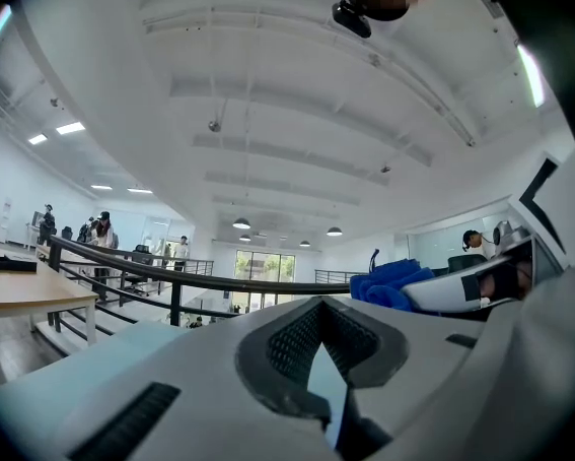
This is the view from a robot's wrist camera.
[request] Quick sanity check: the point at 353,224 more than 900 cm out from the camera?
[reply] nope
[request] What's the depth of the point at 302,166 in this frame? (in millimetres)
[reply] It's roughly 3986 mm from the lens.
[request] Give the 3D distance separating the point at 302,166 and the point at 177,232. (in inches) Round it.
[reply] Straight line: 197 in.
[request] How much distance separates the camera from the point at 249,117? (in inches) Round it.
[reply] I'd say 97 in.
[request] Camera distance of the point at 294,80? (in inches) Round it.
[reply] 69 in, roughly.
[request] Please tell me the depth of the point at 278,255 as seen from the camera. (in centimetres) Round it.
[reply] Roughly 757 cm.
